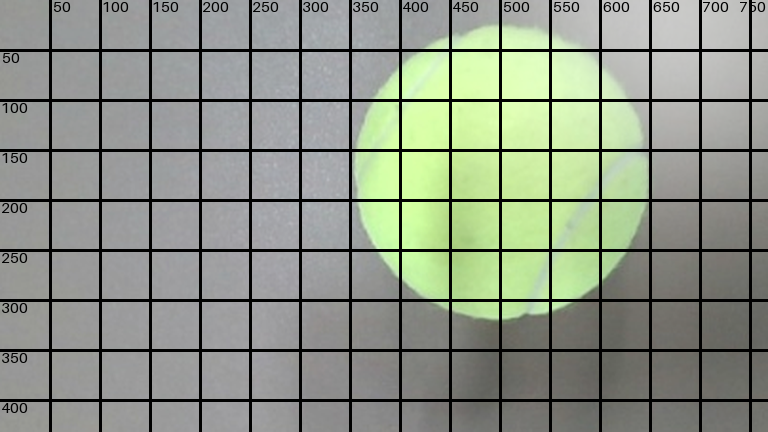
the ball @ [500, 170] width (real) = 6 centimeters.
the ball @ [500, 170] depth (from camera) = 15 centimeters.
